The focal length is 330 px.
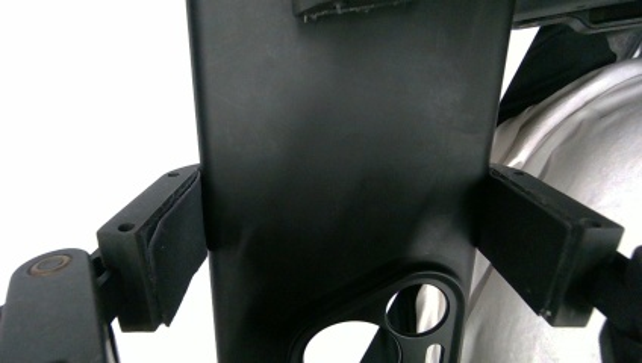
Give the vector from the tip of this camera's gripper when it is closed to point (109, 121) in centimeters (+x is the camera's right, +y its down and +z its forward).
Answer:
(-11.1, -3.1, 4.5)

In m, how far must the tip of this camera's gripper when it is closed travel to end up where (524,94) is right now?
0.256

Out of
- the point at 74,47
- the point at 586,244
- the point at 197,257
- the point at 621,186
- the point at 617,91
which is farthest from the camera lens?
the point at 617,91

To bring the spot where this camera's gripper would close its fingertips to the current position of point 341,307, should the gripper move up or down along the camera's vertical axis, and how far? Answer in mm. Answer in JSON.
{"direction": "down", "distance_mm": 32}

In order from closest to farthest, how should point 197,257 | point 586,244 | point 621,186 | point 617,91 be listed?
point 586,244 → point 197,257 → point 621,186 → point 617,91

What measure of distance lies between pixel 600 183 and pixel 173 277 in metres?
0.284

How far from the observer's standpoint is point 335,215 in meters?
0.082

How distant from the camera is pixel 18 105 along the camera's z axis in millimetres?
147

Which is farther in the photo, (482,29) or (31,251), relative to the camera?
(31,251)

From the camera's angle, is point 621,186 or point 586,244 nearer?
point 586,244

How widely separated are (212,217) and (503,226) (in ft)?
0.235

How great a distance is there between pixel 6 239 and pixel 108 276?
14.9 centimetres

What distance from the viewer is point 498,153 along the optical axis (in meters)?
0.282

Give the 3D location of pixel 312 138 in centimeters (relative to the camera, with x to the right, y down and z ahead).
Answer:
(-0.2, -1.0, 7.6)

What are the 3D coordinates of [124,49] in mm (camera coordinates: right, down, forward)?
(-91, -62, 151)

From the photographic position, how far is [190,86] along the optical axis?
162 millimetres

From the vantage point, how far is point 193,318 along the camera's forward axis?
190 mm

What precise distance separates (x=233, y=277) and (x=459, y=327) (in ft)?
0.210

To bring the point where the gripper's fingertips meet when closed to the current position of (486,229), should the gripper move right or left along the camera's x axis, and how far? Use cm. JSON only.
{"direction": "right", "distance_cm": 3.4}

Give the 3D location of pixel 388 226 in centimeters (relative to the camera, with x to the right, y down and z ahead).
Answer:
(1.7, 1.1, 8.4)

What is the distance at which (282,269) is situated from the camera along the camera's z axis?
0.279 feet

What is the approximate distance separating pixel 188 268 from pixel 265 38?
0.055 m

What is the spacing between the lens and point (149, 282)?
62 millimetres

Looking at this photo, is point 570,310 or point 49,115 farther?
point 49,115

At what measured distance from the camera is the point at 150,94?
0.519ft

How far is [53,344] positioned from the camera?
0.044 m

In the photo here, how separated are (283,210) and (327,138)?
0.021m
